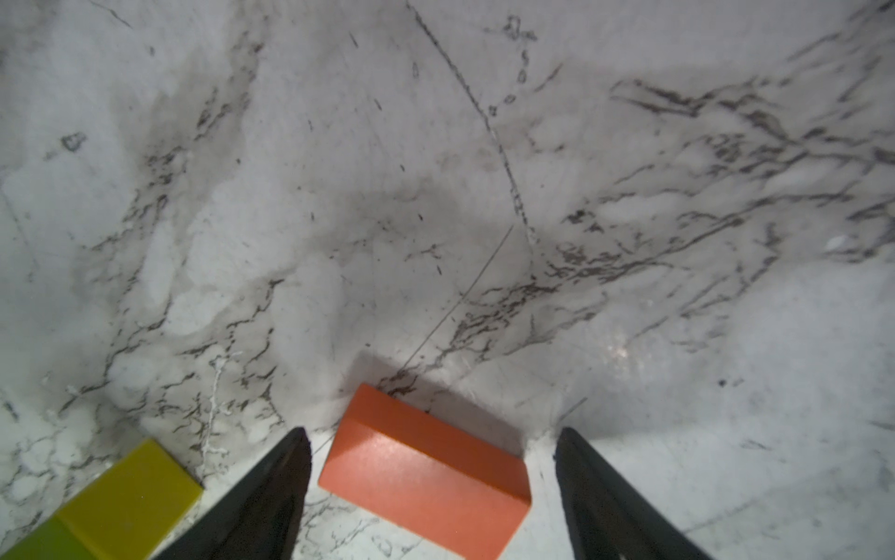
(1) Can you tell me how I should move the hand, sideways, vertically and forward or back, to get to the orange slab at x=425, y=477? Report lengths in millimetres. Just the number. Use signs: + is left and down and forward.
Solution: [+2, +6, -5]
